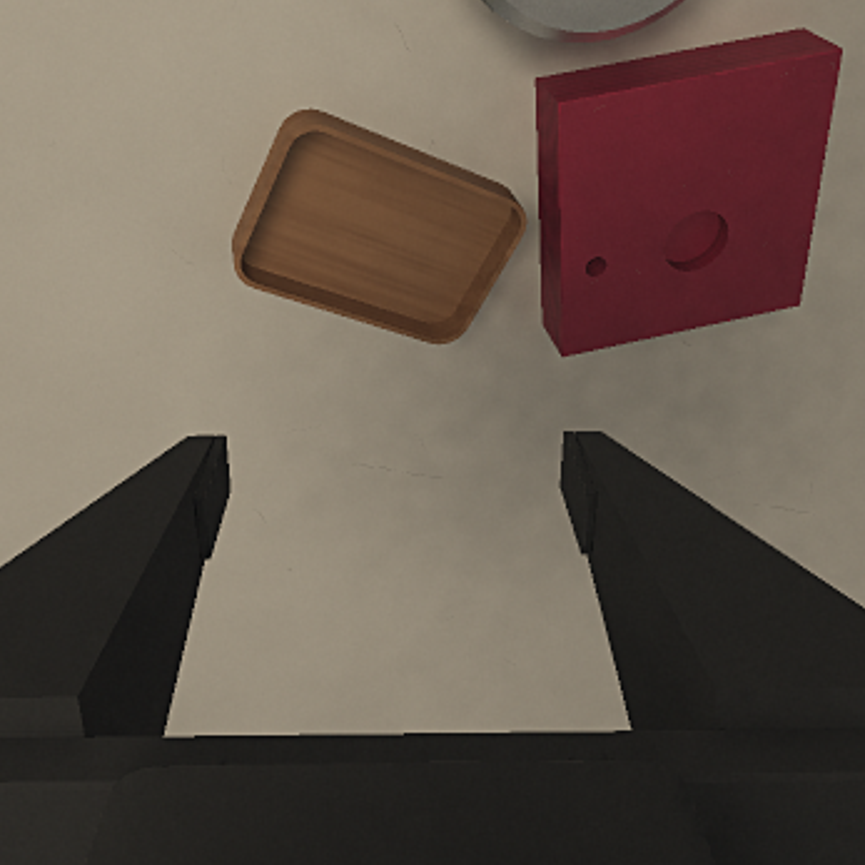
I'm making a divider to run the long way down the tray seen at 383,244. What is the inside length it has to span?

3.2 inches

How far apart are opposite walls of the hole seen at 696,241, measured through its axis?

0.9 inches

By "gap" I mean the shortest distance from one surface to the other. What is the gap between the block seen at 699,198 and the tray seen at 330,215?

0.3 inches

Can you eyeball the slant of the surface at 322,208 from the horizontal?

0°

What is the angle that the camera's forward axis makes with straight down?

42°

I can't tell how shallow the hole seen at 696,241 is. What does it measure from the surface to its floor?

0.3 inches

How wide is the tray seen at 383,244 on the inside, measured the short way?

2.2 inches

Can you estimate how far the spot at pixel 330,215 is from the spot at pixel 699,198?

4.8 inches

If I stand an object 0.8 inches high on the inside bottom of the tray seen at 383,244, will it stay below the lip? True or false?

False

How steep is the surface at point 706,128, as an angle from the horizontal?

0°

